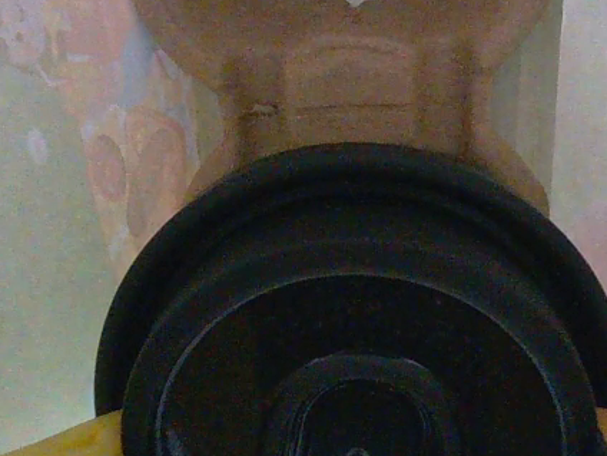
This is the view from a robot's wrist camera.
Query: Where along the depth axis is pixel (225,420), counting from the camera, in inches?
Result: The depth is 3.2 inches.
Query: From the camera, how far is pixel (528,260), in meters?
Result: About 0.088 meters.
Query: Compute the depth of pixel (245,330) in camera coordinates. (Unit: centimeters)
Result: Maybe 7.7 centimeters.
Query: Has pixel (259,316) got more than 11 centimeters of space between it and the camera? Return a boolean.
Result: False
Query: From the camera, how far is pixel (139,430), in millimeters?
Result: Maybe 84 millimeters.
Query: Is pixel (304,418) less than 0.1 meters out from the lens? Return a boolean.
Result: True
